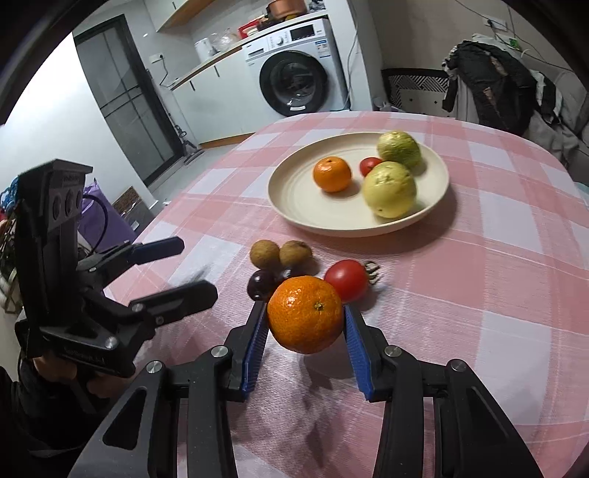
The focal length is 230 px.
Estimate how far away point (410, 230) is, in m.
0.19
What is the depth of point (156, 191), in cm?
190.4
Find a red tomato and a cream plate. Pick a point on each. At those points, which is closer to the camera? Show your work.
Red tomato: at (347, 280), depth ≈ 14.4 cm
Cream plate: at (295, 199), depth ≈ 24.9 cm
Compare the depths: 14.4 < 24.9
Closer to the camera: red tomato
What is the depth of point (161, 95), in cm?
163.0
